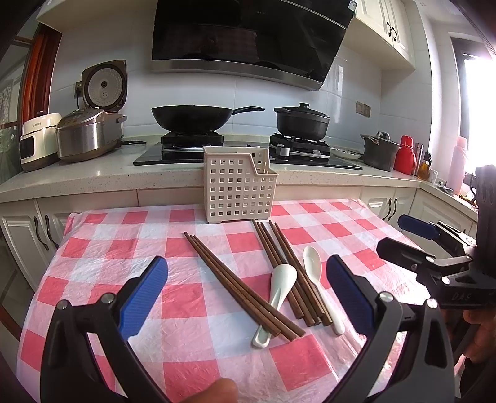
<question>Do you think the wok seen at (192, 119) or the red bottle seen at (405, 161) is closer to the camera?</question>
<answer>The wok is closer.</answer>
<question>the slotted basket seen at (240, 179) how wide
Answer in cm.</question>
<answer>Roughly 14.0 centimetres.</answer>
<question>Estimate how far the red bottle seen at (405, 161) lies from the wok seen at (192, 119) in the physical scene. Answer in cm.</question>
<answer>Best guess: 118.3 centimetres.</answer>
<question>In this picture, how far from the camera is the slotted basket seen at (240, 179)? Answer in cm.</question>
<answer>That's 35.6 centimetres.</answer>
